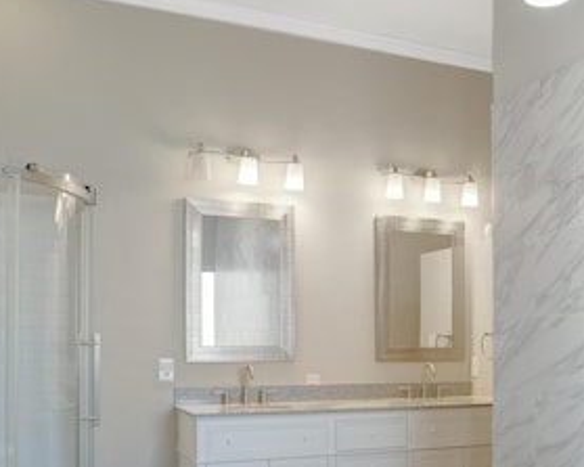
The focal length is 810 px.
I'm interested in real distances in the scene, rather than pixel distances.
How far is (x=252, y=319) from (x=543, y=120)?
2026 mm

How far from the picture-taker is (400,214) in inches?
187

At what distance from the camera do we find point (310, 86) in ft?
15.4

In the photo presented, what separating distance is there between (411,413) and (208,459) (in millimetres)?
1058

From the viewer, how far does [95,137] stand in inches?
170

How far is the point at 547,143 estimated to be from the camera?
9.53 ft

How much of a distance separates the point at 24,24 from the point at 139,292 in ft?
4.52

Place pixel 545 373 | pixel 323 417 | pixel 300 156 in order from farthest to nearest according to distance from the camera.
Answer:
1. pixel 300 156
2. pixel 323 417
3. pixel 545 373

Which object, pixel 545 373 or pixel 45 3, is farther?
pixel 45 3

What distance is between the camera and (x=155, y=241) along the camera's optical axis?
14.2ft

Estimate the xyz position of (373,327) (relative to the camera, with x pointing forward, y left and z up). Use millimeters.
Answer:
(4633, -475, -545)

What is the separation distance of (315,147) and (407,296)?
993mm

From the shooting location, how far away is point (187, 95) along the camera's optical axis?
14.7ft

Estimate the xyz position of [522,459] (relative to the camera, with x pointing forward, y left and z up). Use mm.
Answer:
(2899, -871, -855)

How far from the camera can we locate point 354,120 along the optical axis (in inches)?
187

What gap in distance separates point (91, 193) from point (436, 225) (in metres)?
1.97

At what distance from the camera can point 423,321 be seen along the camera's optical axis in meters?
4.71

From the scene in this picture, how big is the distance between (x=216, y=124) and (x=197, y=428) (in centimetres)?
165

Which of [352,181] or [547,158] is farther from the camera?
[352,181]

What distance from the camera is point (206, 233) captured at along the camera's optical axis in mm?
4365

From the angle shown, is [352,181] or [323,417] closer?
[323,417]

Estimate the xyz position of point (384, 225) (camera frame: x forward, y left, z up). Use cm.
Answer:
(469, -54, 5)

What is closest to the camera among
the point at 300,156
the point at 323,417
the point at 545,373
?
the point at 545,373
